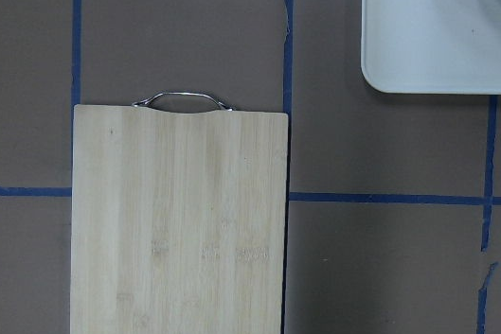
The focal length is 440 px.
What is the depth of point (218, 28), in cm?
50.4
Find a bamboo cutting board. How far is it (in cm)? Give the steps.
Location: (179, 193)
Endpoints: (72, 249), (282, 255)
Apparent size = sqrt((282 - 72)^2 + (255 - 249)^2) = 210 px
Physical size: about 24.1 cm
Distance = focal length * physical size / apparent size = 440 * 24.1 / 210 = 50.5 cm
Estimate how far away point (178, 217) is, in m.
0.503
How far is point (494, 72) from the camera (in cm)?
51.0
